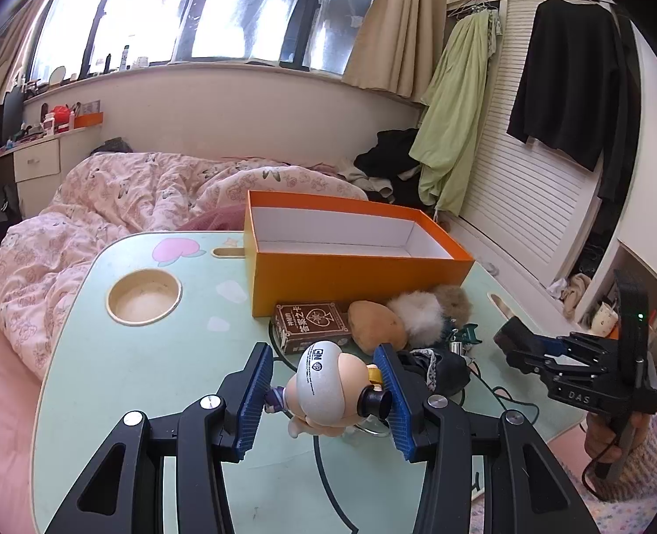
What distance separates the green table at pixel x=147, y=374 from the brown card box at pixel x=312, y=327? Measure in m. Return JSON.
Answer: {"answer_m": 0.133}
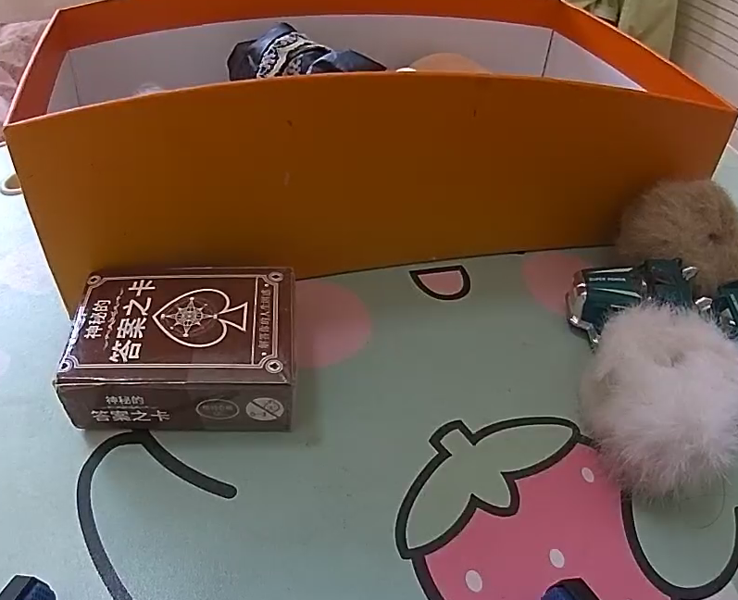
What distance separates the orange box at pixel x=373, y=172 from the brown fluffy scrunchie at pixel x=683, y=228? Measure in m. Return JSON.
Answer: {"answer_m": 0.103}
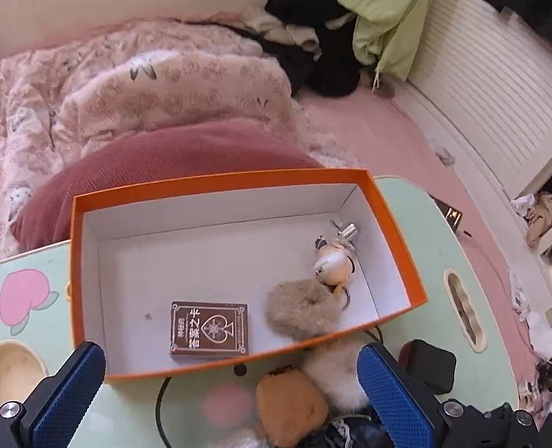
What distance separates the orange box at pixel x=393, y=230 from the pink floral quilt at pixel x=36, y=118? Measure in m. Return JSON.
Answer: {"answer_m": 0.764}
